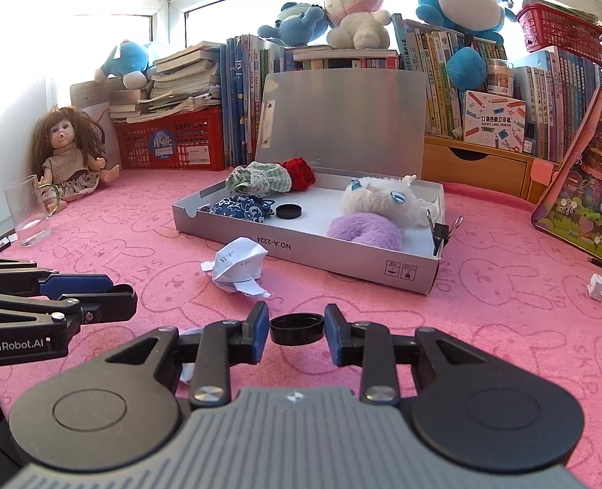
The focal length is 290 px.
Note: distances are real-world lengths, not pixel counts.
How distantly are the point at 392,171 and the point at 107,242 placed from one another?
447mm

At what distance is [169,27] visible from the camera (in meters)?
0.725

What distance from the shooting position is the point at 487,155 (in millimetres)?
424

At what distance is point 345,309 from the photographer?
0.734 feet

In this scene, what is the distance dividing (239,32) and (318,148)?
0.525 m

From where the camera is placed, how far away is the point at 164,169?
0.671 metres

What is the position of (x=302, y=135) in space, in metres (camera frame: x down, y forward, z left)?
(-0.201, 0.519, -0.004)

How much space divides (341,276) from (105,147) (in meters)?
0.771

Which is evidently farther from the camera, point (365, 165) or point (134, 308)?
point (365, 165)

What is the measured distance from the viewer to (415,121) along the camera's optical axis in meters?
0.433

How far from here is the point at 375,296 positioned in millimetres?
236

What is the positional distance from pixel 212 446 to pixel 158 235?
343 mm

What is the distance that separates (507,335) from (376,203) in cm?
17.6

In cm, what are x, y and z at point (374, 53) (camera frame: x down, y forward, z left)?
(-34.4, 43.9, -13.4)

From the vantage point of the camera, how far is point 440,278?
253 millimetres

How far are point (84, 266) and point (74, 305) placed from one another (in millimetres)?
202

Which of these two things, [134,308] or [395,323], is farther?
[395,323]

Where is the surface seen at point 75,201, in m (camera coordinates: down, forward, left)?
(-0.089, 0.490, 0.485)

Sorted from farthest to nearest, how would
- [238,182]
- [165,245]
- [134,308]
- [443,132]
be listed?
[443,132] > [238,182] > [165,245] > [134,308]

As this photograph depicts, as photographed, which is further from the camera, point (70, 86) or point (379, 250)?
point (70, 86)

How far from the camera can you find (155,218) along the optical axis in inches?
15.25

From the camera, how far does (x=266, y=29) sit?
1.641 ft

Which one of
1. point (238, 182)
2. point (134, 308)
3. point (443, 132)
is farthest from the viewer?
point (443, 132)
